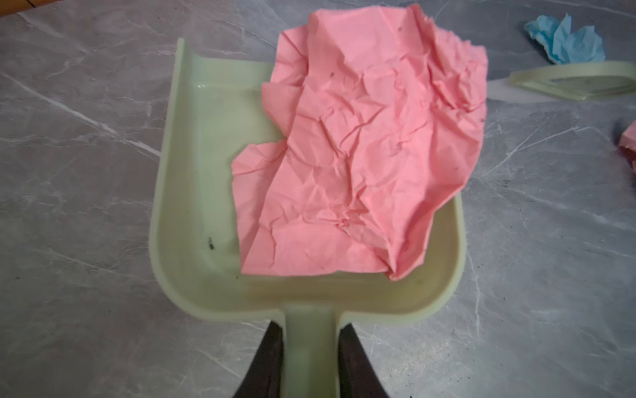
Taking the large crumpled pink paper scrap @ 365,144 as the reference, the point at 566,295 is farther away by 0.115 m.
The distance from the camera to the pale green dustpan @ 193,206 is 0.109 m.
As far as I can tell, the point at 50,101 is 0.257 m from the camera.
